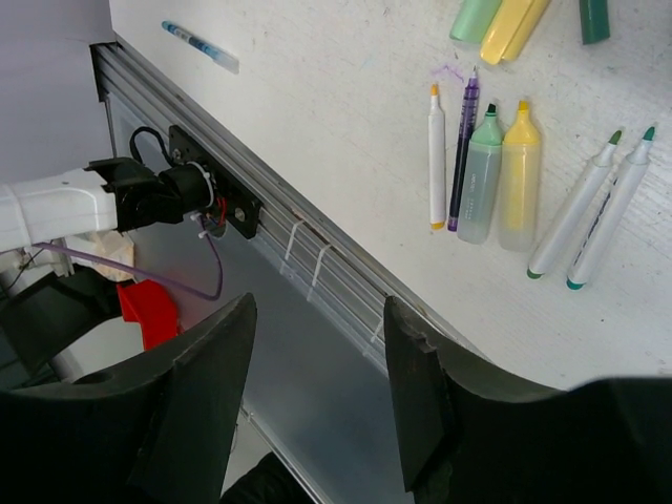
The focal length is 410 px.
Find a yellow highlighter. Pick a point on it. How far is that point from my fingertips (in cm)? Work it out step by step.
Where the fingertips would meet: pixel (318, 304), depth ≈ 14.9 cm
Yellow highlighter: pixel (517, 18), depth ≈ 23.4 cm
Forward = object depth - fingertip depth = 23.4 - 14.9 = 8.5 cm
Right of the fingertips ≈ 11.0 cm
Down from the fingertips ≈ -15.4 cm
Straight-line distance = sqrt(forward^2 + right^2 + down^2) = sqrt(8.5^2 + 11.0^2 + (-15.4)^2) = 20.7 cm
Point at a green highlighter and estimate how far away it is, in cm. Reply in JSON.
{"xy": [469, 26], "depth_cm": 25.1}
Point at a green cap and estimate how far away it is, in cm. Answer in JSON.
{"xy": [595, 32], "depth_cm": 21.9}
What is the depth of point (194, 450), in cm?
9.0
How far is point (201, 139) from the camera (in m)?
0.56
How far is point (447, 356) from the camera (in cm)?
9.0
